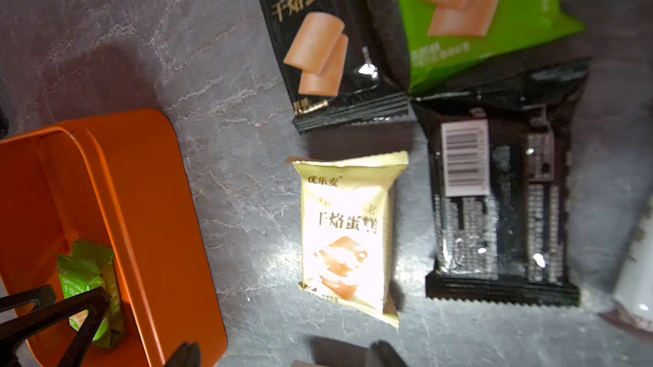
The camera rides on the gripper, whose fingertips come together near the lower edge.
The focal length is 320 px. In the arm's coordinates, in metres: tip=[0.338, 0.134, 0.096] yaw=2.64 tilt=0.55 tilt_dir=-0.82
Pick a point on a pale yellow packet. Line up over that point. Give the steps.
Pale yellow packet: pixel (348, 236)
Spot straight below the gripper: (357, 253)
Gap right in the image ~ -0.005 m
Gap up in the image ~ 0.007 m
Image right, in the arm's axes = (cos(yaw), sin(yaw)) = (cos(2.64), sin(2.64)) = (-0.877, 0.481)
Image up, in the arm's axes = (-sin(yaw), cos(yaw)) = (-0.481, -0.877)
Move = gap right * image right + gap up * image up = -0.005 * (-0.877, 0.481) + 0.007 * (-0.481, -0.877) = (0.001, -0.009) m
Goal = tip + move = (0.338, 0.134) + (0.001, -0.009) = (0.339, 0.125) m
Length of the move = sqrt(0.001**2 + (-0.009)**2) = 0.009 m
Lined up already (within 0.02 m)? 0.009 < 0.02, so yes
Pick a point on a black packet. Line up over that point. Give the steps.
Black packet: pixel (327, 32)
Spot straight below the gripper: (357, 253)
Gap right in the image ~ -0.018 m
Gap up in the image ~ 0.091 m
Image right, in the arm's axes = (cos(yaw), sin(yaw)) = (cos(2.64), sin(2.64)) = (-0.877, 0.481)
Image up, in the arm's axes = (-sin(yaw), cos(yaw)) = (-0.481, -0.877)
Move = gap right * image right + gap up * image up = -0.018 * (-0.877, 0.481) + 0.091 * (-0.481, -0.877) = (-0.028, -0.088) m
Goal = tip + move = (0.338, 0.134) + (-0.028, -0.088) = (0.310, 0.046) m
Length of the move = sqrt((-0.028)**2 + (-0.088)**2) = 0.092 m
Lined up already (within 0.02 m)? 0.092 >= 0.02, so no
